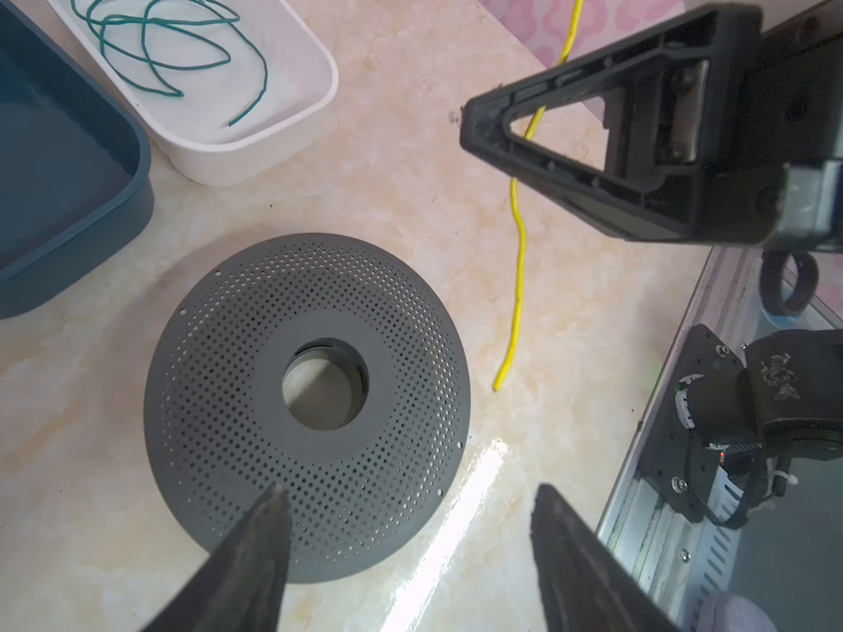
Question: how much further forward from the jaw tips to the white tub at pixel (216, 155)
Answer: 24 cm

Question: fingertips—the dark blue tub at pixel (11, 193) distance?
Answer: 37 cm

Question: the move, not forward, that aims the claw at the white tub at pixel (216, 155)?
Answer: 14 cm to the left, then 4 cm up

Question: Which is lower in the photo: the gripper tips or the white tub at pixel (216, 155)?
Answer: the gripper tips

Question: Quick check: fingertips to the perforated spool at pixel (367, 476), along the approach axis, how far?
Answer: 10 cm

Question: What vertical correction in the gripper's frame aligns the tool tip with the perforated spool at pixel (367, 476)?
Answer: 11 cm down

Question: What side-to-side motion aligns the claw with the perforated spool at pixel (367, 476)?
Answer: 2 cm to the left

